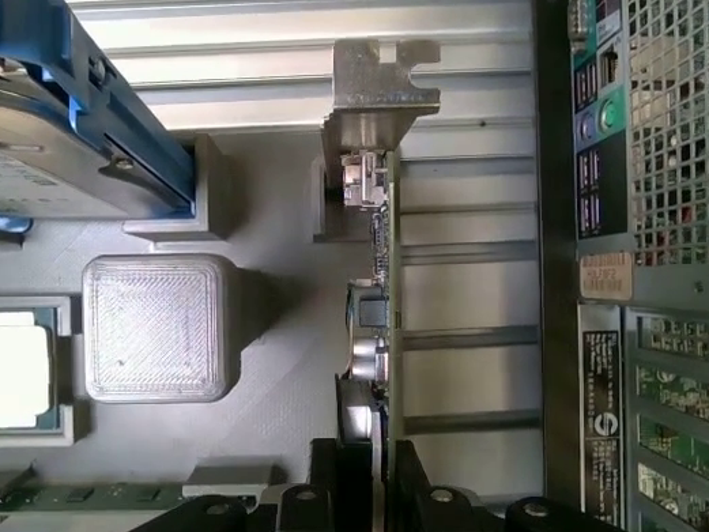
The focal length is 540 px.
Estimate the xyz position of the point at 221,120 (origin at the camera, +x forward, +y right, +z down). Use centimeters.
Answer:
(24.5, -6.1, -6.6)

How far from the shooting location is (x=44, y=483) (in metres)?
0.226

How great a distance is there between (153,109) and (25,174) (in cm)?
9.9

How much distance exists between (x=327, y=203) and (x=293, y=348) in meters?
0.066

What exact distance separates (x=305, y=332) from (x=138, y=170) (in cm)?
10.9

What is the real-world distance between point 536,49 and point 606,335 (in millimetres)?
124

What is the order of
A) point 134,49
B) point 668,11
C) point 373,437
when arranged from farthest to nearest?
1. point 134,49
2. point 668,11
3. point 373,437

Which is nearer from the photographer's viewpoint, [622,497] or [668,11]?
[668,11]

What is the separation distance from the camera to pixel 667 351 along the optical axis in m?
0.205

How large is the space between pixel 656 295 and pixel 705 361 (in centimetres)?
3.1

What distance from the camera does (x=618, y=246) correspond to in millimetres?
201

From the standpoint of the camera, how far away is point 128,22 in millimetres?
244

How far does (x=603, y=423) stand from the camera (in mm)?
230

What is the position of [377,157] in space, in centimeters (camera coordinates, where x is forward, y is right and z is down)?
(17.3, 0.7, -3.4)

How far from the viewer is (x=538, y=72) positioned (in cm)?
23.4

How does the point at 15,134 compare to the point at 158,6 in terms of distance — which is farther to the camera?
the point at 158,6

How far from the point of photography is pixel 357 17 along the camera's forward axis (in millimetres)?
250

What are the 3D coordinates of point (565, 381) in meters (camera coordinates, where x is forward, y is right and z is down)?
(0.231, 0.089, 0.049)

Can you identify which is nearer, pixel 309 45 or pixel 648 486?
pixel 648 486

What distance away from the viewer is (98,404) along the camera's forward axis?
0.751ft

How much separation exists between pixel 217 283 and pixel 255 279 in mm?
136

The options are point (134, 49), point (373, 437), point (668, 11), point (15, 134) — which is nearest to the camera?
point (15, 134)

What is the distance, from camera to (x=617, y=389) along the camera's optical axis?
0.231 m
